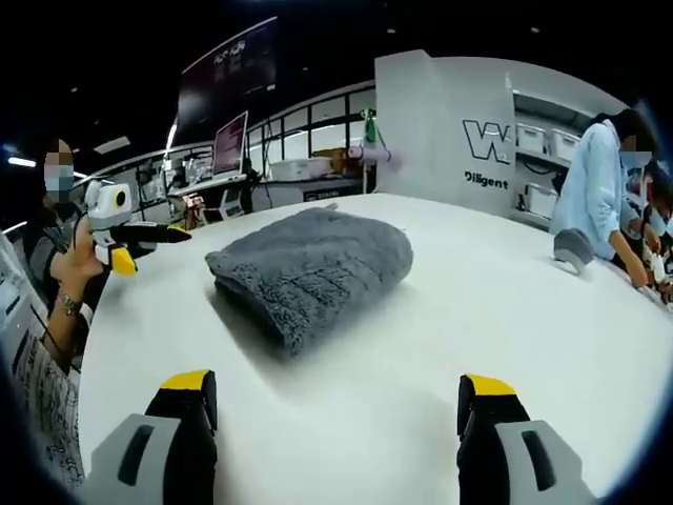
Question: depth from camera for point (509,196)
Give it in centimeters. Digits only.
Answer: 176

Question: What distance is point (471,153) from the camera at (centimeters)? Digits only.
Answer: 188

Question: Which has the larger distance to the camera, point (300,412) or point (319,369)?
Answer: point (319,369)

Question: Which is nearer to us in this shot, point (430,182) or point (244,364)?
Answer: point (244,364)

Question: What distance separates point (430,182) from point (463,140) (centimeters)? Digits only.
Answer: 67

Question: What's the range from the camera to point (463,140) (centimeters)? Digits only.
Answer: 188

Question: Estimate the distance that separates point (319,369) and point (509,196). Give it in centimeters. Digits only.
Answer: 261

